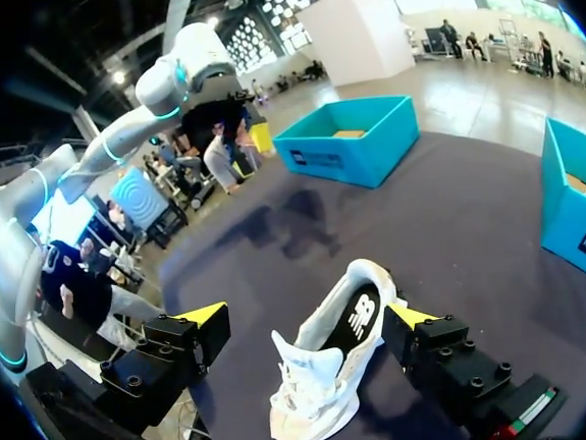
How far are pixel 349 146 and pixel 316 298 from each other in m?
0.328

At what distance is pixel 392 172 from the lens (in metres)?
0.499

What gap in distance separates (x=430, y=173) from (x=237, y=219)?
0.592m

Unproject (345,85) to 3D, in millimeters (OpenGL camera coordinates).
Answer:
(1414, 3813, -5035)

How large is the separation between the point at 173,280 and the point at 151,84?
0.620 meters

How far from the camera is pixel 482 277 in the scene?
227mm

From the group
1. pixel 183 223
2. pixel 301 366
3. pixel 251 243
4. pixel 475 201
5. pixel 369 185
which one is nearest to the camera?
pixel 301 366

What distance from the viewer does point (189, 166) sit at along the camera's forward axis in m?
3.126

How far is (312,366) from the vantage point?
15.3 centimetres

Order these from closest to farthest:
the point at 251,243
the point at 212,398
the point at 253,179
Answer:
the point at 212,398, the point at 251,243, the point at 253,179

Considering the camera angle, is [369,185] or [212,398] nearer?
[212,398]

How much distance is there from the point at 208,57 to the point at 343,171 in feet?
1.354

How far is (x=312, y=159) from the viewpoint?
0.594m

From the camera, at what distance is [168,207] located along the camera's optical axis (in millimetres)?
2882

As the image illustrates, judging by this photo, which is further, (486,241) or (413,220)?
(413,220)

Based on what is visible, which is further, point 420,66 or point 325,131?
point 420,66

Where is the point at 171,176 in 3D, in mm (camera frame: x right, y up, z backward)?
(-2584, 936, -3986)

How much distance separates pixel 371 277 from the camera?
9.35 inches

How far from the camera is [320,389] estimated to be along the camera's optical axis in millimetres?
165

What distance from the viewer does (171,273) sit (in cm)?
70.0

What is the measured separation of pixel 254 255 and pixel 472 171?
0.583m

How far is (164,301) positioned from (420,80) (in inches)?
207.79

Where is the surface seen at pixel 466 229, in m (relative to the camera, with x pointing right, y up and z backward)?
(0.313, -0.014, -0.296)
